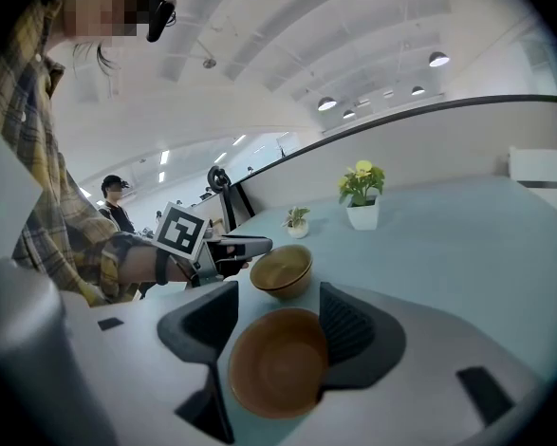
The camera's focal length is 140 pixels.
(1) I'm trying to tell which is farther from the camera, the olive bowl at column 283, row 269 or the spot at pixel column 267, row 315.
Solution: The olive bowl at column 283, row 269
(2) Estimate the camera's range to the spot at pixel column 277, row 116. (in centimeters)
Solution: Around 375.3 centimeters
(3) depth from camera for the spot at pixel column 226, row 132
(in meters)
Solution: Around 2.803 meters
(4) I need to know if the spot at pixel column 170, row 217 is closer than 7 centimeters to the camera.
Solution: No
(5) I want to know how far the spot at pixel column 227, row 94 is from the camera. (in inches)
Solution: Around 103.4 inches
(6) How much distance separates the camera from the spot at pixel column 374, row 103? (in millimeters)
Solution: Around 3472 millimeters
